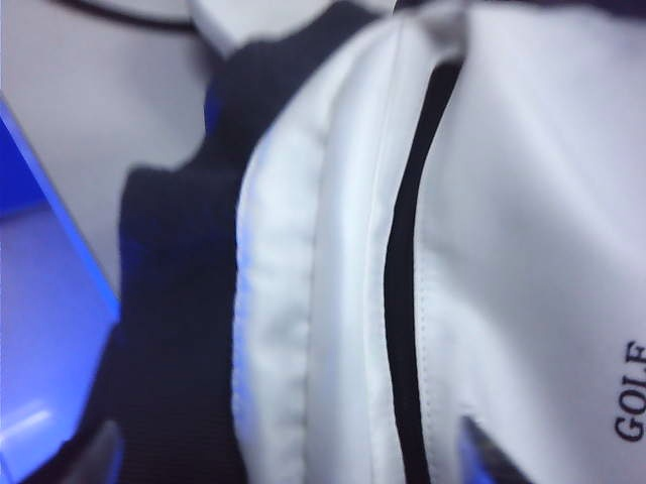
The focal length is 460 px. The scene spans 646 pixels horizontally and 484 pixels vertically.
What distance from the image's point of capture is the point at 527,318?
14.9cm

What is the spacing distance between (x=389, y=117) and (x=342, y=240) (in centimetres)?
4.8

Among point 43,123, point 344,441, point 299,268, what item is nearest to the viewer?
point 344,441

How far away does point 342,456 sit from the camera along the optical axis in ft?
0.41

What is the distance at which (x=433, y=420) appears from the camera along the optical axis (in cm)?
14.2

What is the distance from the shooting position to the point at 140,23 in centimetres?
32.6

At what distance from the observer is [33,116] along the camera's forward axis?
0.850 ft

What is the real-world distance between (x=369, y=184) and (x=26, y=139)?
0.21 metres

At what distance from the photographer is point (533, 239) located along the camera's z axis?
0.15m

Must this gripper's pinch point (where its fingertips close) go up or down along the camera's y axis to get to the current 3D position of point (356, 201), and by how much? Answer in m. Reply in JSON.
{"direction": "up", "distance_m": 0.050}

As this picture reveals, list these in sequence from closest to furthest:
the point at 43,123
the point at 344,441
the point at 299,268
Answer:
1. the point at 344,441
2. the point at 299,268
3. the point at 43,123

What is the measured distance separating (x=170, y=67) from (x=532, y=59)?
0.24 meters

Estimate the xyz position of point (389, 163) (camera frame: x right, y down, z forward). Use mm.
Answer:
(21, -27, 161)

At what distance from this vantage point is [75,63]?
0.947 feet

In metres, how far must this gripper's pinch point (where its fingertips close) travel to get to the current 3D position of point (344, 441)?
0.04

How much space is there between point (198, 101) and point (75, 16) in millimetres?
96

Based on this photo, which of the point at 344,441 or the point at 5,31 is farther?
the point at 5,31

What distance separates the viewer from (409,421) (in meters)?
0.14

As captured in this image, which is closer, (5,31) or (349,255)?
(349,255)

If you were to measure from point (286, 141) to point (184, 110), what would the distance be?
0.17 m

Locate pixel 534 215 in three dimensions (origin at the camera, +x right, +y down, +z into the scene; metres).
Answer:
(0.067, -0.008, 0.151)

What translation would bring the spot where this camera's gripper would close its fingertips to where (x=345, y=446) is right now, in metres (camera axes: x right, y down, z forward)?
(0.014, 0.019, 0.030)

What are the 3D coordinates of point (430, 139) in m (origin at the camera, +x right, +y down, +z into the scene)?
(0.037, -0.037, 0.168)

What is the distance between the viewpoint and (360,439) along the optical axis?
127 millimetres

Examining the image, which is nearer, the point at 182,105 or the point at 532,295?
the point at 532,295

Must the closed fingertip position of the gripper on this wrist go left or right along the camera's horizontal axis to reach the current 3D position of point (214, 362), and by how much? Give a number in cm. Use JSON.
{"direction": "left", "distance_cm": 2.3}

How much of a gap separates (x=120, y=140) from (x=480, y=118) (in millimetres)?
211
